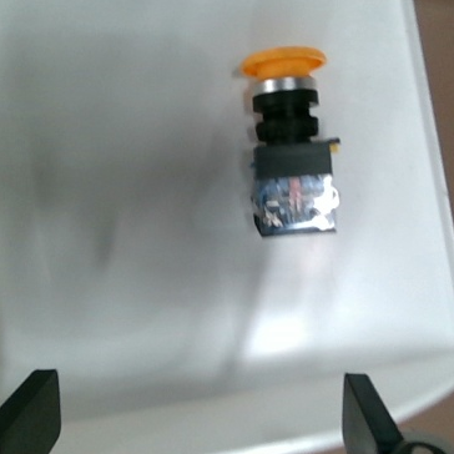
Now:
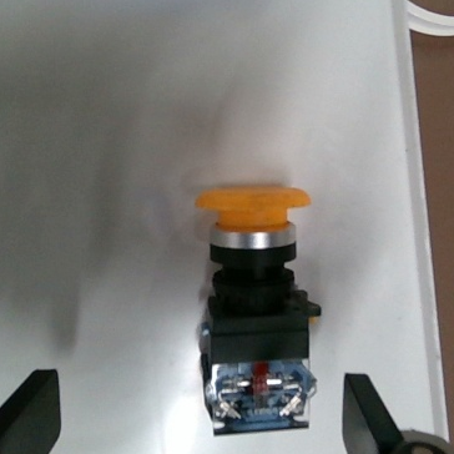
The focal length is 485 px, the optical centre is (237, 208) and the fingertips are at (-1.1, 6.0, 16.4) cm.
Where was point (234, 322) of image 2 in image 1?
[272, 148]
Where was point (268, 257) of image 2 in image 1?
[296, 97]
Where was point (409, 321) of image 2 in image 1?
[420, 169]
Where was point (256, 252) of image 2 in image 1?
[286, 93]
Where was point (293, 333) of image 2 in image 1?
[319, 155]
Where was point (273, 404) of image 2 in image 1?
[307, 213]
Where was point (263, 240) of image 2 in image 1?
[291, 83]
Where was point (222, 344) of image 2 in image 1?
[264, 165]
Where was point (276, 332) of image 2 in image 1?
[305, 154]
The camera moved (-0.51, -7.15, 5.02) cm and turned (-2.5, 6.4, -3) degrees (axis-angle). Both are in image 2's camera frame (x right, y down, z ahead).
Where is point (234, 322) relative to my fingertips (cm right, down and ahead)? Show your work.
Same point in image 1: (272, 148)
Lens distortion: small
Corrected for the turn = (272, 148) rotated by (2.5, -6.4, 3) degrees = (221, 127)
Shift in y = 127 - 322 = -195 px
Pixels from centre = 127 - 208 = -81 px
Depth = (focal length * move down - pixels from centre * move ahead) / shift = (485 * (-7.15) - (-81) * 5.02) / (-195) = (-3467.75 - (-406.62)) / (-195) = -3061.13 / (-195) = 15.7 cm
Right of the camera = (x - centre x) * depth / focal length = (234 - 237) * 15.7 / 485 = -0.1 cm
Down from the camera = (y - centre y) * depth / focal length = (322 - 208) * 15.7 / 485 = 3.7 cm
From the fingertips = (right, down, depth) - fingertips = (-0.1, 3.7, 15.7) - (-1.1, 6.0, 16.4) = (1.0, -2.3, -0.7) cm
Between the fingers? no
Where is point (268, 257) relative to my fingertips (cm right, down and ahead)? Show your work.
Same point in image 1: (296, 97)
Lens distortion: small
Corrected for the turn = (296, 97) rotated by (2.5, -6.4, 3) degrees = (248, 77)
Shift in y = 77 - 257 = -180 px
Pixels from centre = 77 - 208 = -131 px
Depth = (focal length * move down - pixels from centre * move ahead) / shift = (485 * (-7.15) - (-131) * 5.02) / (-180) = (-3467.75 - (-657.62)) / (-180) = -2810.13 / (-180) = 15.6 cm
Right of the camera = (x - centre x) * depth / focal length = (268 - 237) * 15.6 / 485 = 1.0 cm
Down from the camera = (y - centre y) * depth / focal length = (257 - 208) * 15.6 / 485 = 1.6 cm
From the fingertips = (right, down, depth) - fingertips = (1.0, 1.6, 15.6) - (-1.1, 6.0, 16.4) = (2.1, -4.4, -0.8) cm
Between the fingers? no
